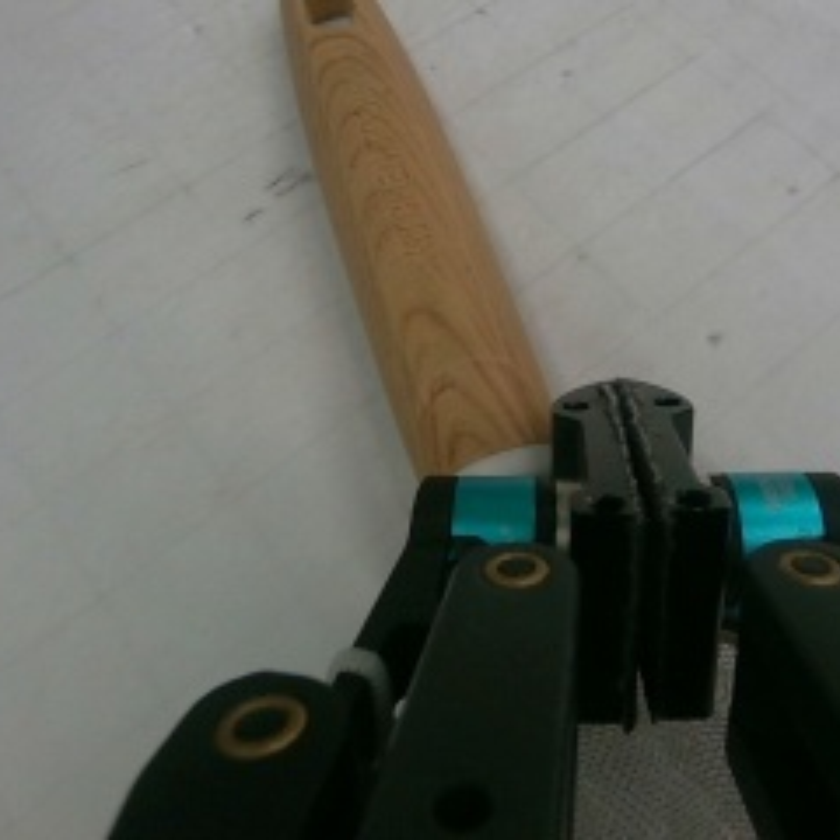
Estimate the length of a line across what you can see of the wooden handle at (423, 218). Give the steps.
Physical size ≈ 2.3 cm
Edges: (339, 248), (471, 202)
Size in the image = √((471 − 339)² + (248 − 202)²) = 140 px
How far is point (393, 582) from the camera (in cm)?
7.4
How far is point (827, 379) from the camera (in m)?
0.124
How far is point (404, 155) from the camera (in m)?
0.127
